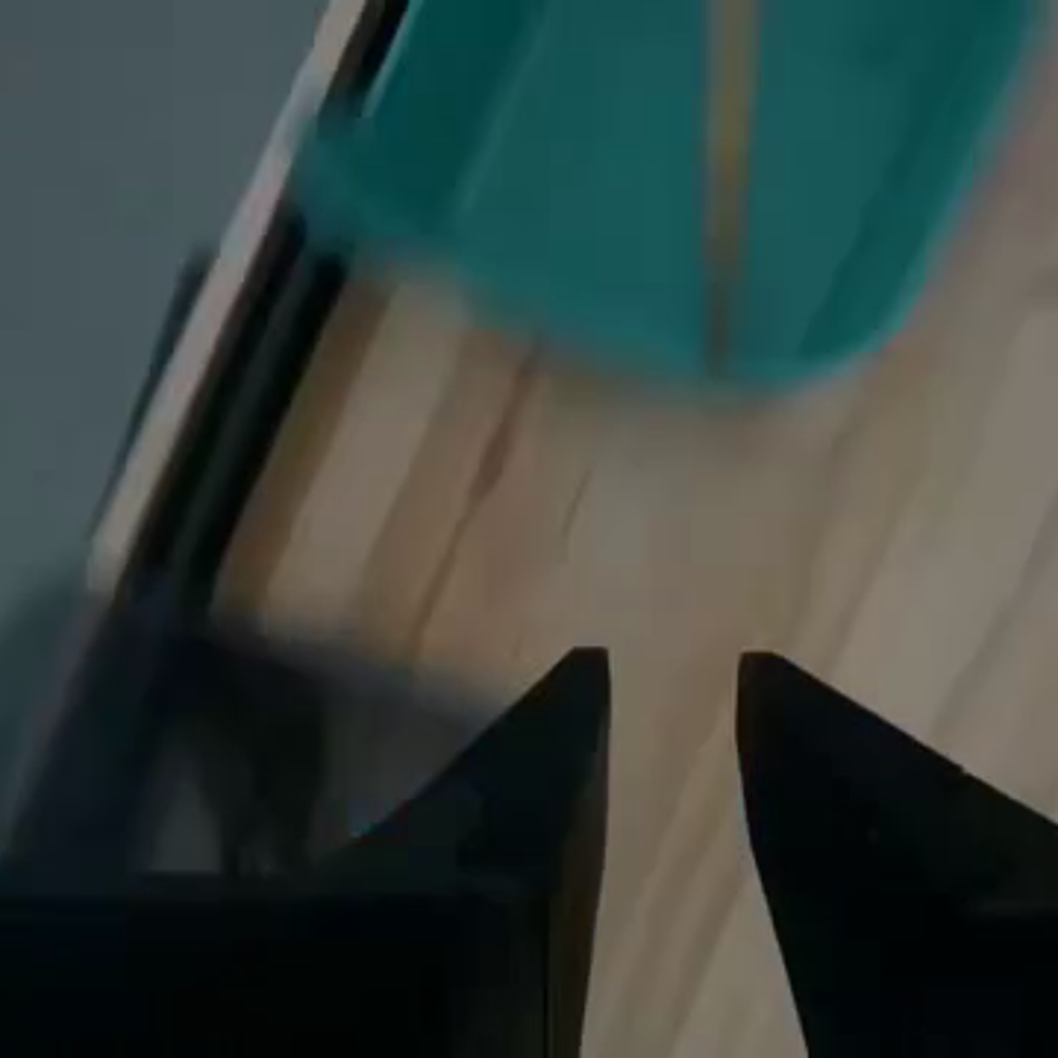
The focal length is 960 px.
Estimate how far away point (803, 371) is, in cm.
20.0
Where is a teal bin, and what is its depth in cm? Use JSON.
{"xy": [539, 204], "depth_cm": 28.3}
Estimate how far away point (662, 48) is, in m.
0.28
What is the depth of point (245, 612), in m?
0.29
